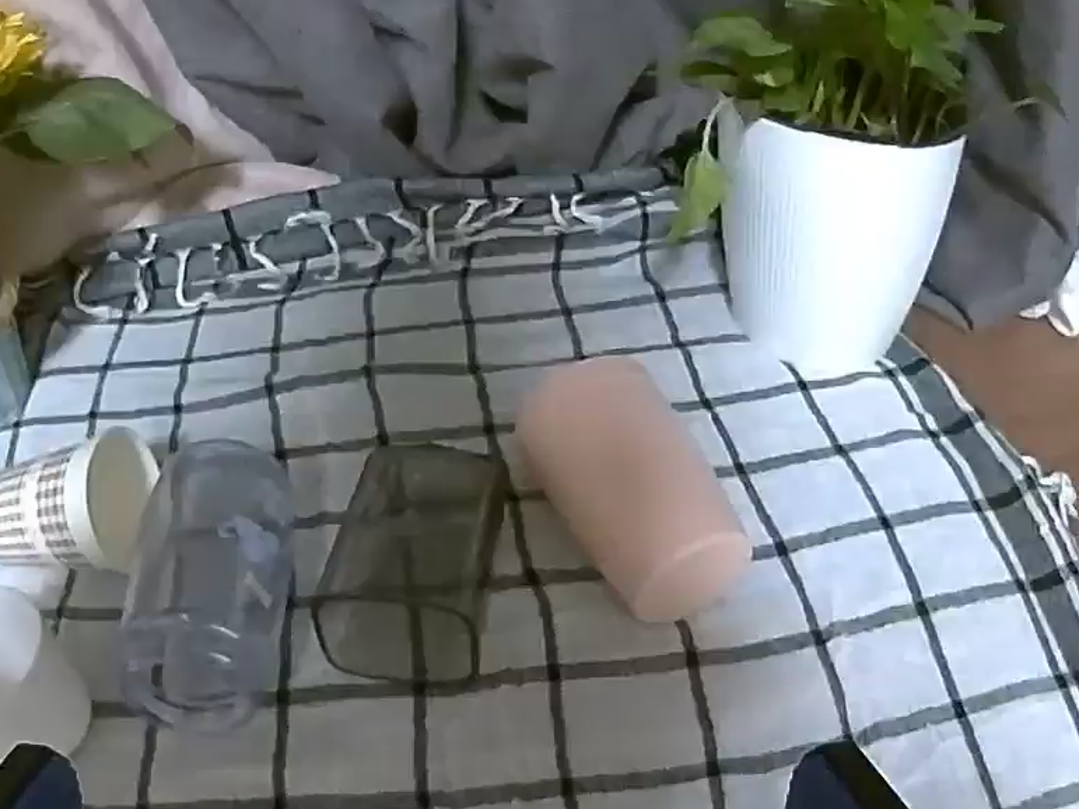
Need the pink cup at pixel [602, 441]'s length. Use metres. ~0.12 metres
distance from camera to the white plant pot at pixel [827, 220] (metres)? ~0.38 metres
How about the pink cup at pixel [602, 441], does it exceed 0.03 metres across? yep
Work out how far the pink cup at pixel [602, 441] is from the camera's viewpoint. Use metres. ~0.36 metres
